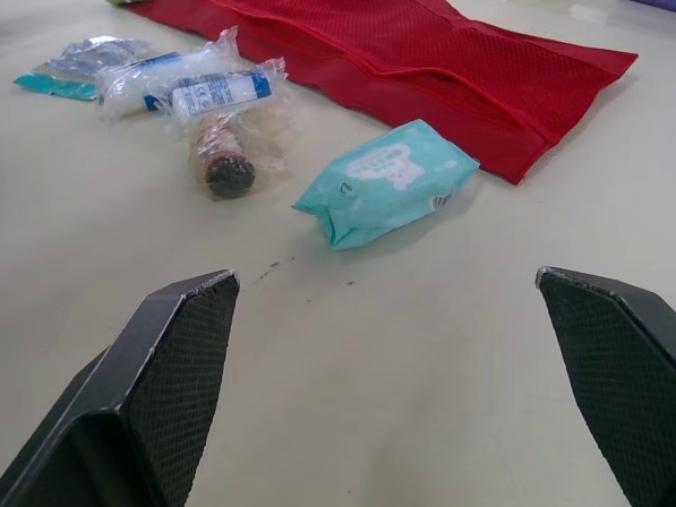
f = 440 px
Which has the larger depth value, pixel (x=137, y=498) or pixel (x=206, y=285)?
A. pixel (x=137, y=498)
B. pixel (x=206, y=285)
-> B
What distance is pixel (x=545, y=85) from the camera at?
A. 142.3 cm
B. 67.4 cm
C. 31.9 cm
D. 15.1 cm
-> C
Would pixel (x=259, y=103) be farther from the viewpoint than pixel (x=182, y=26)?
A. No
B. Yes
-> A
Estimate depth: pixel (x=437, y=96).
A. 30.8 cm
B. 49.0 cm
-> A
From the camera, how far is pixel (x=289, y=23)?
A. 77.2 cm
B. 38.2 cm
-> B
Estimate the real-world distance between pixel (x=259, y=103) and pixel (x=182, y=26).
A. 20.2 cm
B. 33.1 cm
-> A
